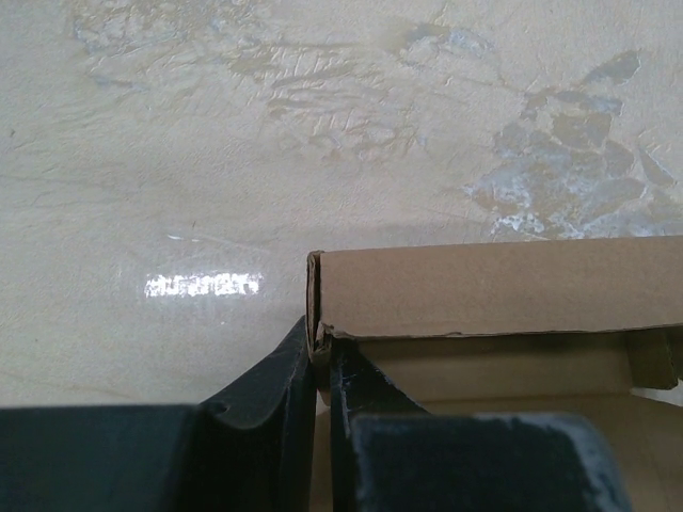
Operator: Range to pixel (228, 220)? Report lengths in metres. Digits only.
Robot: 0.182
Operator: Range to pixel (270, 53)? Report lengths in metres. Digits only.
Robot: 0.198
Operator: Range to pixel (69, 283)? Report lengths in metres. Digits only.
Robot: 0.175
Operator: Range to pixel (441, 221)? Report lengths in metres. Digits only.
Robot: 0.186
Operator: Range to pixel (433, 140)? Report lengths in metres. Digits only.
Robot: 0.193
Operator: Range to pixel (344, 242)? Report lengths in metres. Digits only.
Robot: 0.183
